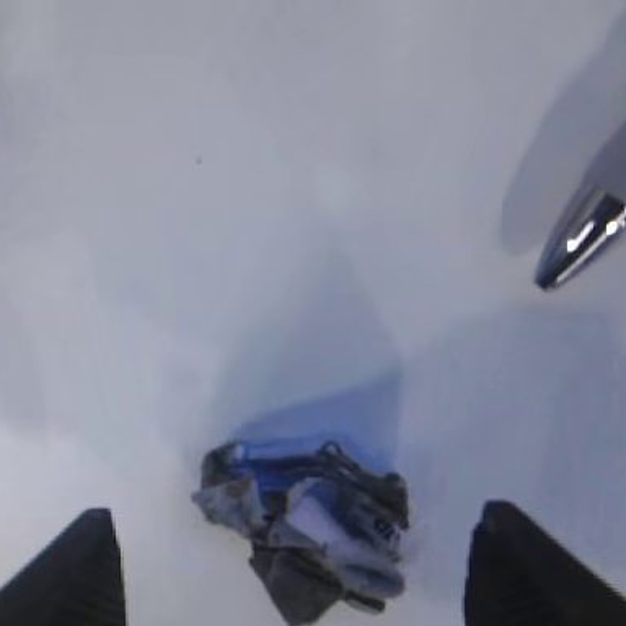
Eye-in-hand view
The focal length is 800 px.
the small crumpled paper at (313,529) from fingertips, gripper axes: right 0.4 cm, down 0.0 cm, back 0.0 cm
